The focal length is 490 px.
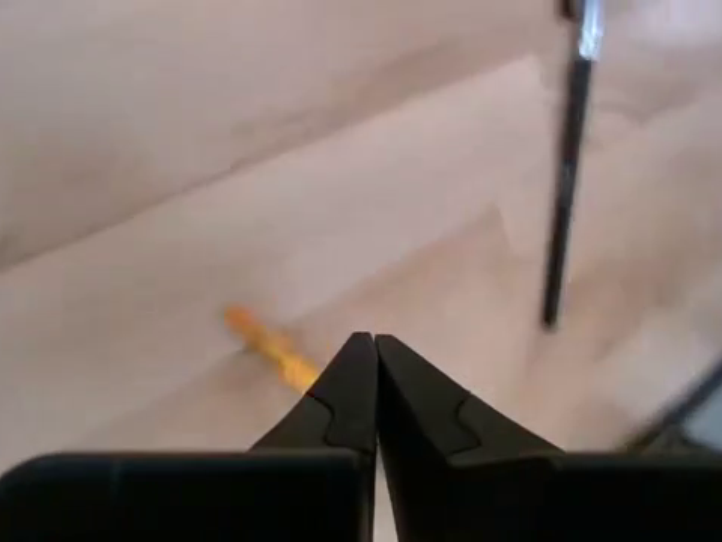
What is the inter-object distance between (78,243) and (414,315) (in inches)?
4.08

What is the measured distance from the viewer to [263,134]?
0.423 ft

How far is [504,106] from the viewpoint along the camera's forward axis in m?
0.172

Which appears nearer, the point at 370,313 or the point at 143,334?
the point at 143,334

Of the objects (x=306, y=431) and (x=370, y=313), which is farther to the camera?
(x=370, y=313)

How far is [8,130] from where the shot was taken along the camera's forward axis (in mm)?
99

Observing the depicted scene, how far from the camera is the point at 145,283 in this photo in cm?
11.9

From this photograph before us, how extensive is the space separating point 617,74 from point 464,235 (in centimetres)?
9.8

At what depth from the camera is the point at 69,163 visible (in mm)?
106

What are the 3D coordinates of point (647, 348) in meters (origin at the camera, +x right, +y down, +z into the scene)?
(0.142, 0.039, 0.249)

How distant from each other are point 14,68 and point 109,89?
1.9 cm

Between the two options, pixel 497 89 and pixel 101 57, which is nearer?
pixel 101 57

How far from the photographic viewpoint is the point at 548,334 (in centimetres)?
20.6

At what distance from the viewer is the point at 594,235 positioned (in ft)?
0.691

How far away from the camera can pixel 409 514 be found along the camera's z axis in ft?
0.252

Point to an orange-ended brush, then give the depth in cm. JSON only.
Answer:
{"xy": [266, 345], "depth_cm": 13.9}

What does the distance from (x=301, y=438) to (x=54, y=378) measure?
8.3 centimetres

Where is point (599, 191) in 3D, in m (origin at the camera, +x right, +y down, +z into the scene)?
(0.098, -0.033, 0.207)
